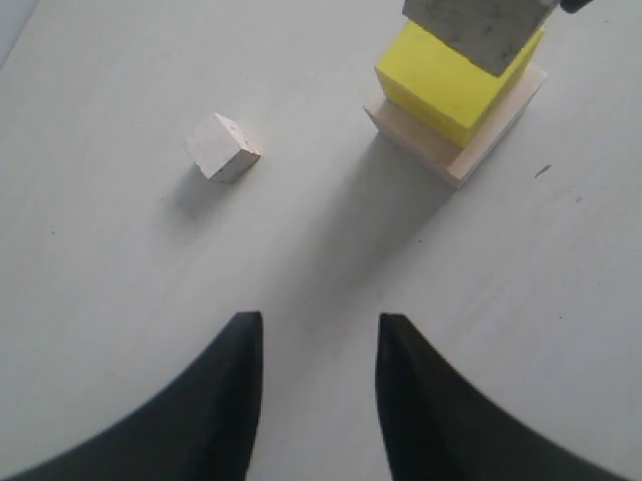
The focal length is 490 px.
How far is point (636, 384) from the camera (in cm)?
34.9
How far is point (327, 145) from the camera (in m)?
0.412
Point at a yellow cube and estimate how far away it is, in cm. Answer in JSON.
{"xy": [431, 80], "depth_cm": 25.4}
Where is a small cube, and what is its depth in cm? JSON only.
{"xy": [219, 147], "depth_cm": 39.4}
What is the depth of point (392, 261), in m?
0.396
